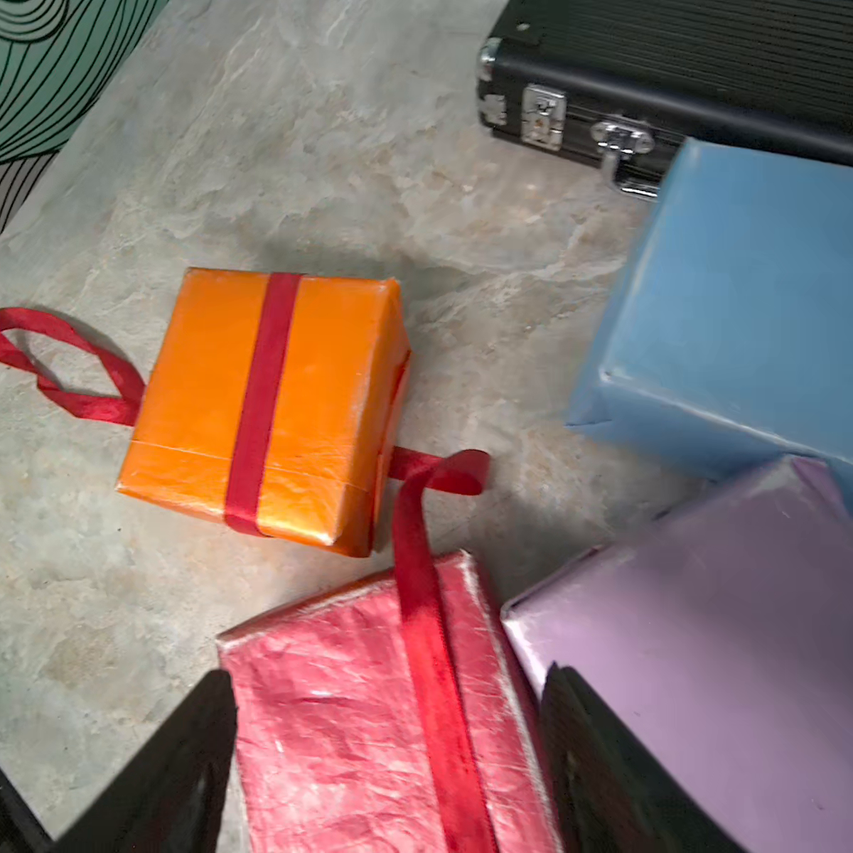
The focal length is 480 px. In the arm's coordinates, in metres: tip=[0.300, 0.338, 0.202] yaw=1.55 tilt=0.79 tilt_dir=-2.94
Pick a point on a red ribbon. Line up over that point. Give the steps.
Red ribbon: pixel (429, 665)
Going straight down, the gripper lands at: (439, 636)
Error right in the image ≈ -0.005 m
Error up in the image ≈ -0.011 m
Image right, in the arm's axes = (cos(yaw), sin(yaw)) = (cos(1.55), sin(1.55)) = (0.021, 1.000)
Image up, in the arm's axes = (-sin(yaw), cos(yaw)) = (-1.000, 0.021)
Move = error right × image right + error up × image up = -0.005 × (0.021, 1.000) + (-0.011) × (-1.000, 0.021) = (0.011, -0.005) m
New position = tip + move = (0.300, 0.338) + (0.011, -0.005) = (0.311, 0.333) m
Length of the move = √(0.011² + (-0.005)²) = 0.012 m
Lined up to begin with (within 0.02 m)? 0.012 < 0.02, so yes
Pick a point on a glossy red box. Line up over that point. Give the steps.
Glossy red box: pixel (346, 708)
Going straight down, the gripper lands at: (439, 636)
Error right in the image ≈ -0.043 m
Error up in the image ≈ -0.030 m
Image right, in the arm's axes = (cos(yaw), sin(yaw)) = (cos(1.55), sin(1.55)) = (0.021, 1.000)
Image up, in the arm's axes = (-sin(yaw), cos(yaw)) = (-1.000, 0.021)
Move = error right × image right + error up × image up = -0.043 × (0.021, 1.000) + (-0.030) × (-1.000, 0.021) = (0.029, -0.044) m
New position = tip + move = (0.300, 0.338) + (0.029, -0.044) = (0.329, 0.294) m
Length of the move = √(0.029² + (-0.044)²) = 0.053 m
Lined up to begin with (within 0.02 m)? 0.053 ≥ 0.02, so no
